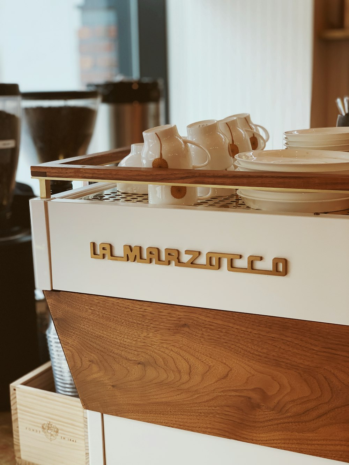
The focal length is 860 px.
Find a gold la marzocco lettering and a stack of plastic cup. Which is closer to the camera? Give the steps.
Gold la marzocco lettering: pixel (189, 263), depth ≈ 126.3 cm
Stack of plastic cup: pixel (60, 364), depth ≈ 164.2 cm
Compare the depths: 126.3 < 164.2
Closer: gold la marzocco lettering
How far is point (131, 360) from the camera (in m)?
1.357
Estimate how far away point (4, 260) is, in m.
1.853
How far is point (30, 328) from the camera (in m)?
1.935
